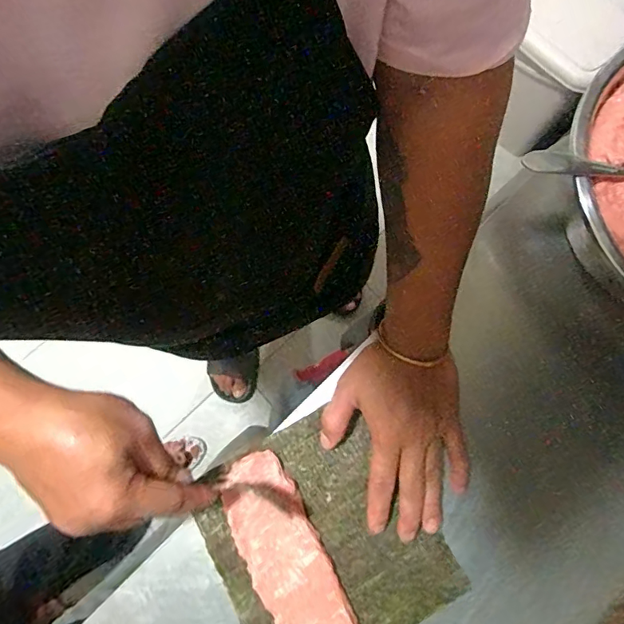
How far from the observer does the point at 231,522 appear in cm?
44.8

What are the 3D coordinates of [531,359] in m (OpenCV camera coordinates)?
(0.273, 0.058, 0.563)

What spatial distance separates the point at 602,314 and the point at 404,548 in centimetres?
30.4

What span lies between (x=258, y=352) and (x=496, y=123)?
3.435 ft

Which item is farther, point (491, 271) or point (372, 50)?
point (491, 271)

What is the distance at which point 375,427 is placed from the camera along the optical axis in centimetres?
42.2

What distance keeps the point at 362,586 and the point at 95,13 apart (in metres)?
0.461

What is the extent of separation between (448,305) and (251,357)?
3.026 feet

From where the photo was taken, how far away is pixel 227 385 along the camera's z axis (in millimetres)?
1249

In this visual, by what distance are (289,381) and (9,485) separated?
30.26 inches

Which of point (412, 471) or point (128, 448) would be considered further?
point (412, 471)

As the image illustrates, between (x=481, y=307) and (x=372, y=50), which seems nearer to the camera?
(x=372, y=50)

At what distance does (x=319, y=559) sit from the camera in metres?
0.438

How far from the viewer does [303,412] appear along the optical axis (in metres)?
0.465

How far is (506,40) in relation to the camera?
0.753ft

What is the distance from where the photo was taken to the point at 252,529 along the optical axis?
448mm

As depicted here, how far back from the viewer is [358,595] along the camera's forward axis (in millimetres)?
444

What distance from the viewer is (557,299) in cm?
50.7

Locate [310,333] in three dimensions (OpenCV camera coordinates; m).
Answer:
(0.004, 0.052, 1.280)

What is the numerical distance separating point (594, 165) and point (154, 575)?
1.674ft

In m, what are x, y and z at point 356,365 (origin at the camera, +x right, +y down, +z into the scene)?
(0.042, 0.045, 0.426)

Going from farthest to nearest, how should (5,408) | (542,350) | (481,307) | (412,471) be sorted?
(481,307)
(542,350)
(412,471)
(5,408)

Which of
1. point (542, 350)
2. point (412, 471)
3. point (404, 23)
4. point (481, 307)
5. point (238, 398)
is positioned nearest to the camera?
point (404, 23)
